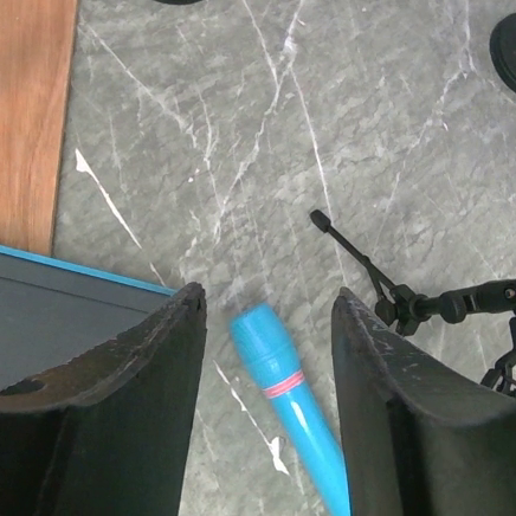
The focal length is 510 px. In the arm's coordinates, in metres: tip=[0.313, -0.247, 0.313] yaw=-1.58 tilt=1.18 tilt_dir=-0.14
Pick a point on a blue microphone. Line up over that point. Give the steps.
Blue microphone: pixel (264, 344)
Where the gripper would land: (173, 346)
Gap right in the picture ≈ 0.066 m
Gap up in the picture ≈ 0.002 m
Picture right, in the arm's axes = (cos(yaw), sin(yaw)) = (cos(-1.58), sin(-1.58)) = (-0.009, -1.000)
Picture up, in the arm's axes = (-sin(yaw), cos(yaw)) = (1.000, -0.009)
Move = gap right × picture right + gap up × picture up = 0.066 × (-0.009, -1.000) + 0.002 × (1.000, -0.009) = (0.001, -0.066) m
New position = tip + move = (0.313, -0.247) + (0.001, -0.066) = (0.314, -0.313) m
Length of the move = √(0.001² + (-0.066)²) = 0.066 m
Lined up to begin with (within 0.02 m)? 0.066 ≥ 0.02, so no
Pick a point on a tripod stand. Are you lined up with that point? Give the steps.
Tripod stand: pixel (509, 296)
Where the gripper would land: (173, 346)
Gap right in the picture ≈ 0.182 m
Gap up in the picture ≈ 0.026 m
Picture right, in the arm's axes = (cos(yaw), sin(yaw)) = (cos(-1.58), sin(-1.58)) = (-0.009, -1.000)
Picture up, in the arm's axes = (-sin(yaw), cos(yaw)) = (1.000, -0.009)
Move = gap right × picture right + gap up × picture up = 0.182 × (-0.009, -1.000) + 0.026 × (1.000, -0.009) = (0.024, -0.182) m
New position = tip + move = (0.313, -0.247) + (0.024, -0.182) = (0.337, -0.429) m
Length of the move = √(0.024² + (-0.182)²) = 0.184 m
Lined up (within 0.02 m)? 0.184 ≥ 0.02, so no
